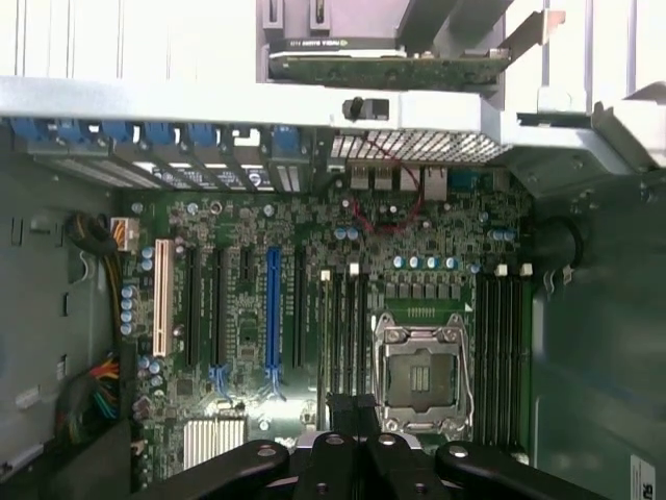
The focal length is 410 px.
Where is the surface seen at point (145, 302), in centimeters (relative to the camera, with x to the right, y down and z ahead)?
(-14.4, 3.7, 31.3)

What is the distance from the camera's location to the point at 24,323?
8.56 inches

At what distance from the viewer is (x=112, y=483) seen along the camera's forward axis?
26.3 cm

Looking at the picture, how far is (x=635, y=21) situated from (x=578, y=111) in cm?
25.8

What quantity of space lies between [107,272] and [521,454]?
1.136ft

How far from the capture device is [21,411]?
0.709 ft

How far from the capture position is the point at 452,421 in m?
0.32

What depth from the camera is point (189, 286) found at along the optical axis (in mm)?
308

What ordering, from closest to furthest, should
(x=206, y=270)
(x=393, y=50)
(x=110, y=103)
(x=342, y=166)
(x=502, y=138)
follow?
(x=110, y=103), (x=502, y=138), (x=393, y=50), (x=342, y=166), (x=206, y=270)

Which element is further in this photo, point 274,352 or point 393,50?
point 274,352

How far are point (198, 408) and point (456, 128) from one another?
272 millimetres

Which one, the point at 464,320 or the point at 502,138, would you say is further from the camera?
the point at 464,320

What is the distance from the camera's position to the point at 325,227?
0.32 metres

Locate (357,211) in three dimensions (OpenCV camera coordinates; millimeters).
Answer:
(20, -33, 320)

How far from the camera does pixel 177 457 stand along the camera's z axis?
313 millimetres

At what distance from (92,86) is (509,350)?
0.32 meters

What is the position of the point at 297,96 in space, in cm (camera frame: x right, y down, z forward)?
(-1.5, -6.6, 17.1)

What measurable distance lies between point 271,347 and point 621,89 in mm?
371

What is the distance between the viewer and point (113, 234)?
0.28 metres

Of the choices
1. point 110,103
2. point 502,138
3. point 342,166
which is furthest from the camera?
point 342,166

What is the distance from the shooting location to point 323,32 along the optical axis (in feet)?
1.04

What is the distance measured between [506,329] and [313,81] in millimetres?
242

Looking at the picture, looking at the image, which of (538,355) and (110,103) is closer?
(110,103)
